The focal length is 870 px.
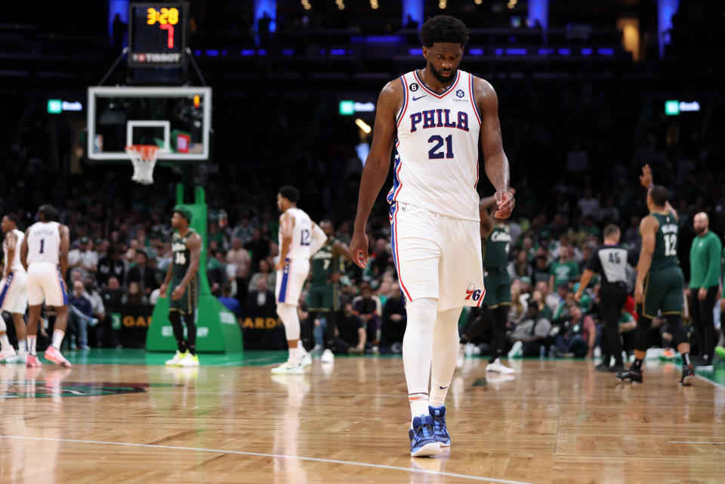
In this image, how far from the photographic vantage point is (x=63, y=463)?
394 cm

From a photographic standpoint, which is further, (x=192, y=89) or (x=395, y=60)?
(x=395, y=60)

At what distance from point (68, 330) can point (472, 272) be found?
1335 cm

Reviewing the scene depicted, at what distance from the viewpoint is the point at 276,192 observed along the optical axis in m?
23.7

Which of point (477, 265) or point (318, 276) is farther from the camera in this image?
point (318, 276)

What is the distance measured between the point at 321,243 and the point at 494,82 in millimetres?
15291

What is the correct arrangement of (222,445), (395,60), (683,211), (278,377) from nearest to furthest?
1. (222,445)
2. (278,377)
3. (683,211)
4. (395,60)

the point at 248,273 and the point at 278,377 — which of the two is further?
the point at 248,273

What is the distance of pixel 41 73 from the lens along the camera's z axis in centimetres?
2625

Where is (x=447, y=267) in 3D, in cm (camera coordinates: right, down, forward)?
(46, 14, 470)

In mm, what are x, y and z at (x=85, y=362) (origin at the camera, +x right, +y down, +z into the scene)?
(-3951, 1720, 12398)

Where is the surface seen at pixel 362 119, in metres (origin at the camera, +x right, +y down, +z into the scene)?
(-0.01, -3.75, 26.70)

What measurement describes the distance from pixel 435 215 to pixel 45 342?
13871 millimetres

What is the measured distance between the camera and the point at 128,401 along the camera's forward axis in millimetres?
6816

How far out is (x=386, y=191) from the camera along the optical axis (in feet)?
83.0

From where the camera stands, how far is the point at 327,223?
13172 millimetres

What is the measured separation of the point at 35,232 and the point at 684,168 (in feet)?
54.7

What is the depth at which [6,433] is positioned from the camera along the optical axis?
4.86 metres

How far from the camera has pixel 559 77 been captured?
25453mm

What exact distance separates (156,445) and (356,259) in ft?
4.78

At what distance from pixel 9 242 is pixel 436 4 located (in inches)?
838

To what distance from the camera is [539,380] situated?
9633mm

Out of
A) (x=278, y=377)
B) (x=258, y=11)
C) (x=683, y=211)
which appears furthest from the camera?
(x=258, y=11)
